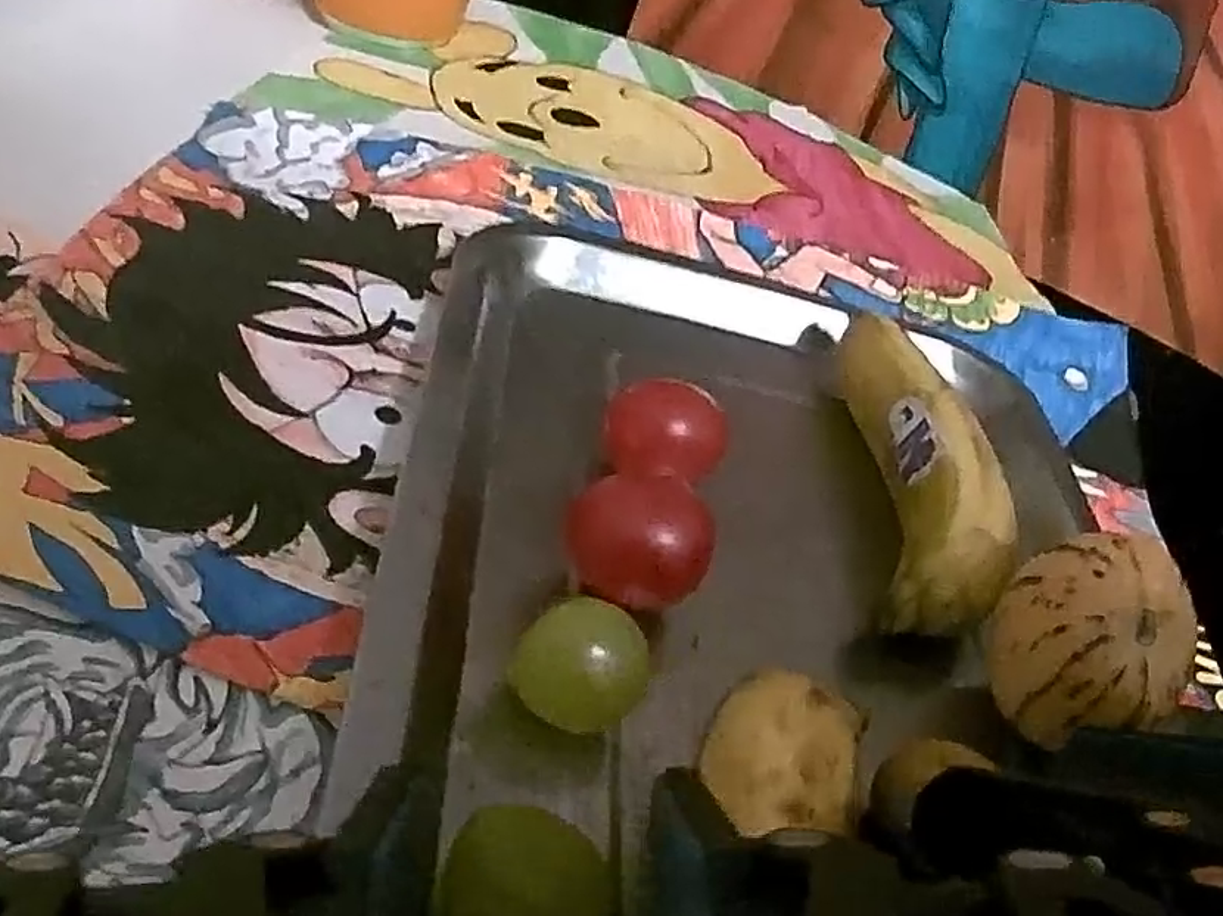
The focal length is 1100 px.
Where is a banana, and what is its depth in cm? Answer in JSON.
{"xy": [954, 501], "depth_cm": 26.5}
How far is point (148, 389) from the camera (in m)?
0.255
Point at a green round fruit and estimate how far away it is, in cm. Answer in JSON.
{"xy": [578, 667], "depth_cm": 20.5}
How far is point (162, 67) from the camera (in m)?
0.417
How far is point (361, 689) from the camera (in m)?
0.192
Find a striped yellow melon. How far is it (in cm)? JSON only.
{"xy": [1094, 628], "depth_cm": 21.6}
